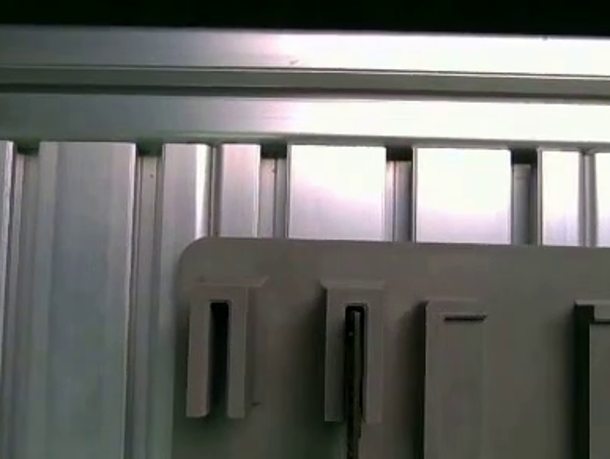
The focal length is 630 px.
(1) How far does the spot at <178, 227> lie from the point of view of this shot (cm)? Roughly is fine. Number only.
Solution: 20
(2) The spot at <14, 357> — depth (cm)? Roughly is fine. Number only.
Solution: 19
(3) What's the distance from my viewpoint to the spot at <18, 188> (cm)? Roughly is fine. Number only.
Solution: 20
